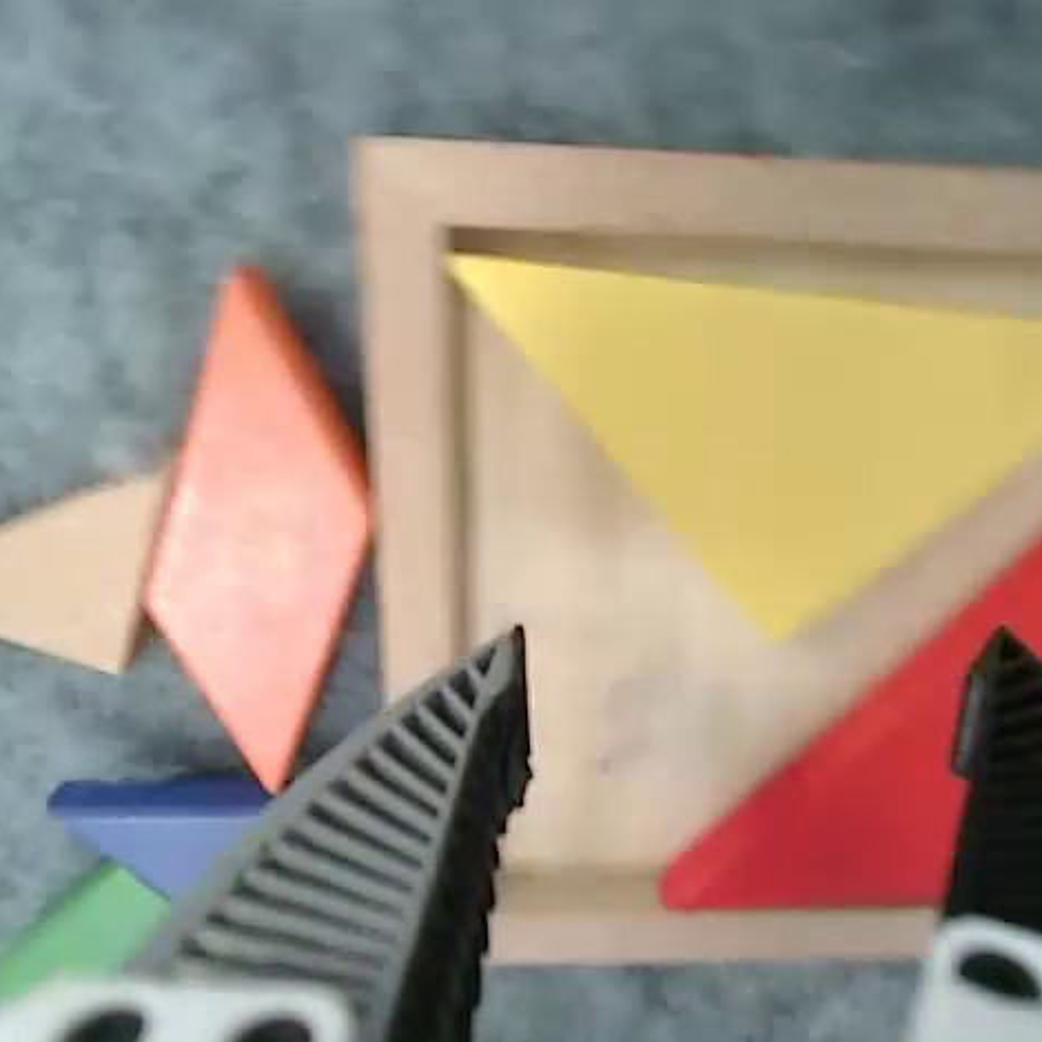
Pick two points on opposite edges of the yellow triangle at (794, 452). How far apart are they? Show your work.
Real span ≈ 5.0 cm
Edges: (775, 638), (812, 294)
Apparent span = √((812 − 775)² + (638 − 294)²) = 346 px
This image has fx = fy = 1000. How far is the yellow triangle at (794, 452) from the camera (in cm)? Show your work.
Distance from the camera = focal length × real span / apparent span = 1000 × 5.0 / 346 = 14.5 cm
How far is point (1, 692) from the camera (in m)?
0.149
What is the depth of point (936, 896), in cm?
16.5
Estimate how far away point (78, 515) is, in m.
0.135
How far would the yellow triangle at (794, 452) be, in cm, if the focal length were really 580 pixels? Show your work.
Distance from the camera = focal length × real span / apparent span = 580 × 5.0 / 346 = 8.4 cm
